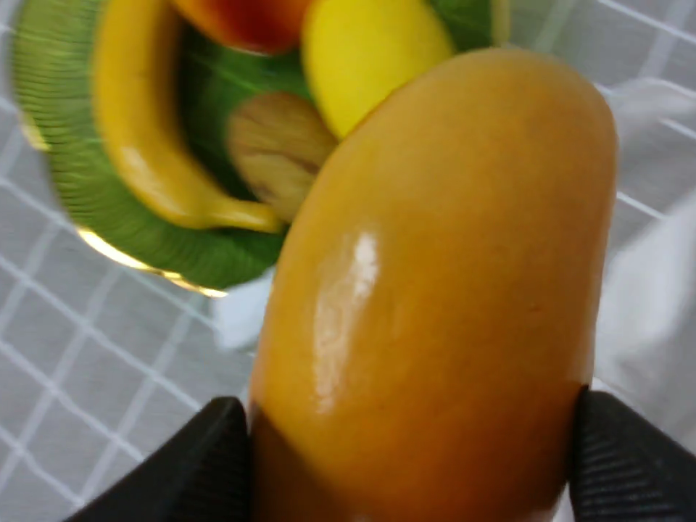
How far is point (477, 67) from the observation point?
0.10 meters

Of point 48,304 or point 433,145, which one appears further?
point 48,304

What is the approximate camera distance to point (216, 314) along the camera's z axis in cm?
27.2

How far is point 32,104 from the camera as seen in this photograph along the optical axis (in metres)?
0.31

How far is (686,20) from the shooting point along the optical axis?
0.913ft

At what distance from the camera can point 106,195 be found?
0.29 m

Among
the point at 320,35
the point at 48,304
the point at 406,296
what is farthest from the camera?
the point at 48,304

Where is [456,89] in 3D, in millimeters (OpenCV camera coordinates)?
(17, -26, 100)

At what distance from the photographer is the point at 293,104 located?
25.0 cm

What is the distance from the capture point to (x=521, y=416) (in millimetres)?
93

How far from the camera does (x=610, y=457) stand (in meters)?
0.09

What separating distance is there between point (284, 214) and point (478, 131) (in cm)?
15.6

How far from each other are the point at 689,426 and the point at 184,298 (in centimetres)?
22.5

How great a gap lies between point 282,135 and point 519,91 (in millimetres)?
157

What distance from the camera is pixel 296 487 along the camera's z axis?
9.5 cm

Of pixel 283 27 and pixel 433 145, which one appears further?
pixel 283 27

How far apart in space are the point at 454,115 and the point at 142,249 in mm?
206

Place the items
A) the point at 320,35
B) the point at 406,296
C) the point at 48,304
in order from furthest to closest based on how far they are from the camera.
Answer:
1. the point at 48,304
2. the point at 320,35
3. the point at 406,296

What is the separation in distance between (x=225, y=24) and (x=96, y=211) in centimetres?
9.8

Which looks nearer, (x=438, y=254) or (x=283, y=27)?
(x=438, y=254)

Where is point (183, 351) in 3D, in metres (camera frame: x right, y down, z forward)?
(-0.074, 0.040, 0.296)

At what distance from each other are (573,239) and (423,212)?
0.02m

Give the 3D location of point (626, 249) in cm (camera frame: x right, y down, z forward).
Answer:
(12.1, -0.5, 28.2)
